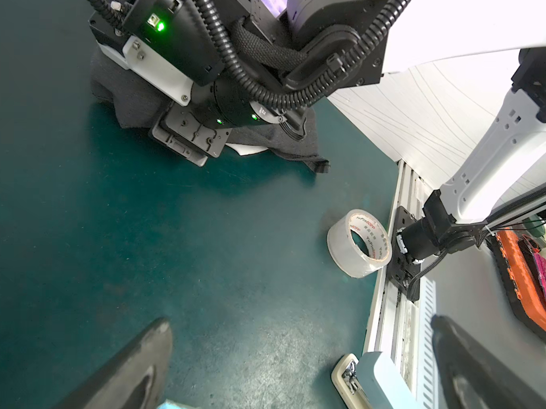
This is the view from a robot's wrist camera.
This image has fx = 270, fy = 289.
Report the point-to-point distance between pixel (209,26) and the dark charcoal-grey soft fabric cloth located at (122,89).

roughly 197mm

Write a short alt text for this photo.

A robot wrist camera looks over a dark green work surface with robot arms around it.

I wonder if pixel (209,26) is further away from the camera than the dark charcoal-grey soft fabric cloth located at (122,89).

no

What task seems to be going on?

Unclear, perhaps handling a cloth

What is the depth separation between pixel (220,59) and pixel (191,270), the farther of the two?

roughly 121mm

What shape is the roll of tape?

It is a short, round ring with a hole through the middle.

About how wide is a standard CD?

About 12 cm

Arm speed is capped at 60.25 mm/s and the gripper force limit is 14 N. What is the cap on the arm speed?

60.25 mm/s

Is pixel (487,75) more remote from the camera than pixel (179,89)?

yes

